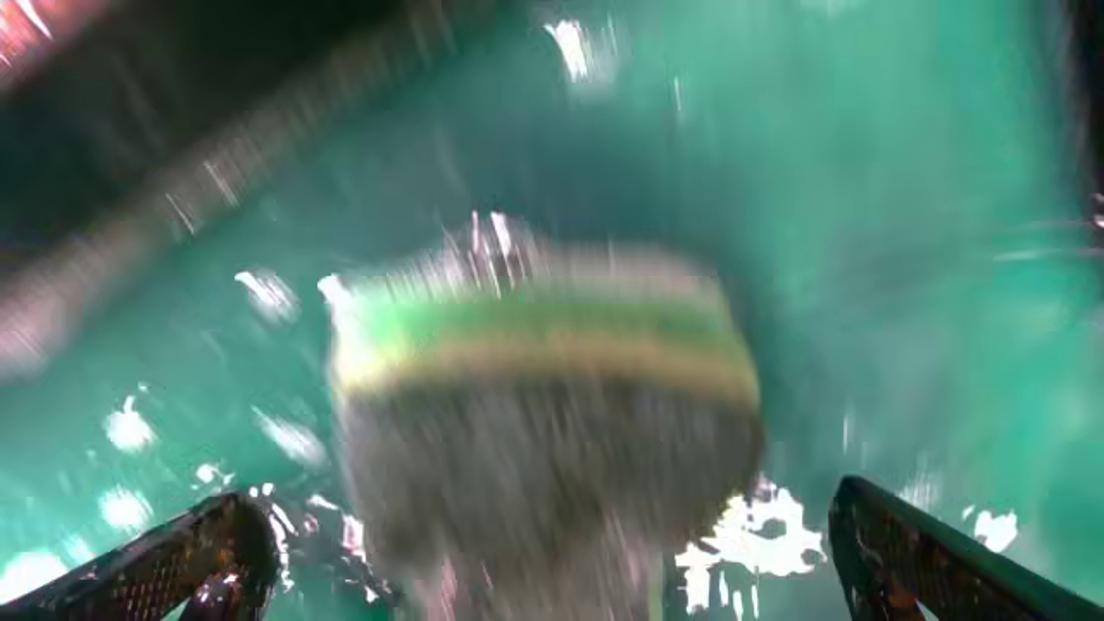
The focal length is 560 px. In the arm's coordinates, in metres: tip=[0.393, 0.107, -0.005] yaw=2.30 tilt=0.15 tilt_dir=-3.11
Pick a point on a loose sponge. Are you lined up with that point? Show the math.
Loose sponge: pixel (544, 397)
Going straight down, the gripper lands at: (544, 490)
Gap right in the picture ≈ 0.000 m
Gap up in the picture ≈ 0.019 m
Picture right, in the arm's axes = (cos(yaw), sin(yaw)) = (cos(2.30), sin(2.30)) = (-0.666, 0.746)
Picture up, in the arm's axes = (-sin(yaw), cos(yaw)) = (-0.746, -0.666)
Move = gap right × picture right + gap up × picture up = 0.000 × (-0.666, 0.746) + 0.019 × (-0.746, -0.666) = (-0.014, -0.013) m
Target = tip + move = (0.393, 0.107) + (-0.014, -0.013) = (0.379, 0.094) m
Distance to move = √((-0.014)² + (-0.013)²) = 0.019 m
Lined up (within 0.02 m)? 0.019 < 0.02, so yes
